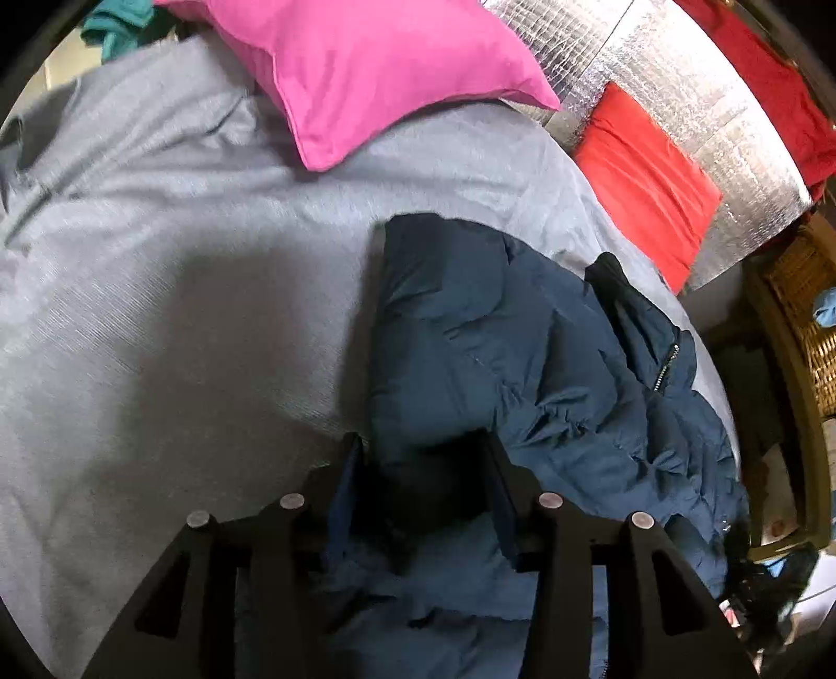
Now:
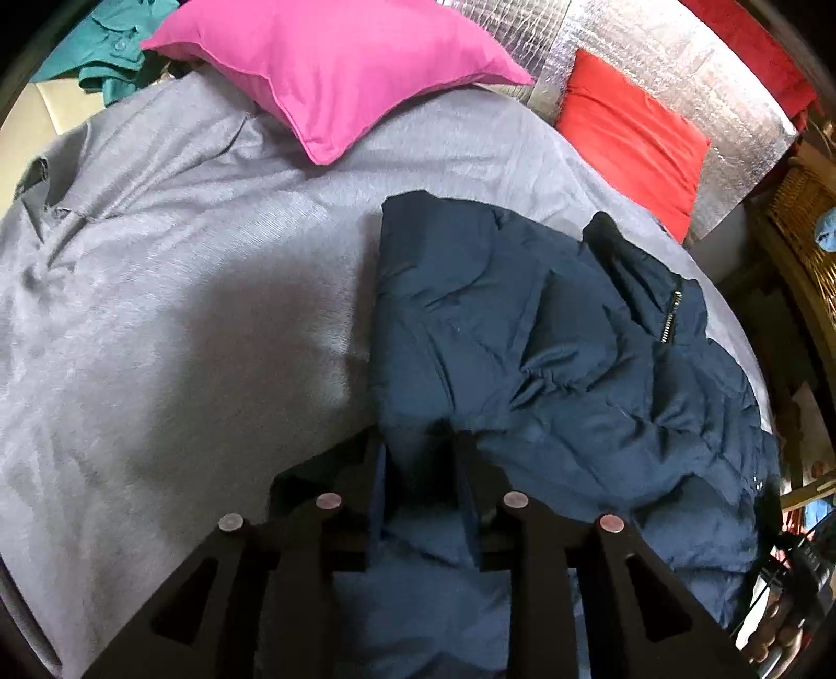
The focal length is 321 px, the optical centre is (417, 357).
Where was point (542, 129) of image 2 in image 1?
[562, 161]
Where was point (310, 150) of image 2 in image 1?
[304, 150]
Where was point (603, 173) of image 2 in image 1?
[611, 214]
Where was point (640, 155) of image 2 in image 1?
[651, 200]
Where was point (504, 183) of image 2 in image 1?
[516, 215]
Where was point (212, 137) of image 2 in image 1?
[200, 113]
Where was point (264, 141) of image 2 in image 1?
[257, 127]
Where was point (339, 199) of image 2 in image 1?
[329, 215]
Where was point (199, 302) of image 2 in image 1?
[146, 336]
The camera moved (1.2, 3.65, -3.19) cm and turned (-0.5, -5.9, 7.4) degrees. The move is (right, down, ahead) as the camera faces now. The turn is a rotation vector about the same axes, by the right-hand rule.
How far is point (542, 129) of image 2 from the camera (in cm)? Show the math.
In image 1: (562, 161)
Lens distortion: too large to triangulate
Estimated depth ≈ 34.9 cm
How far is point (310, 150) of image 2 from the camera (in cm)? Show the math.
In image 1: (304, 150)
Lens distortion: too large to triangulate
Estimated depth ≈ 19.0 cm
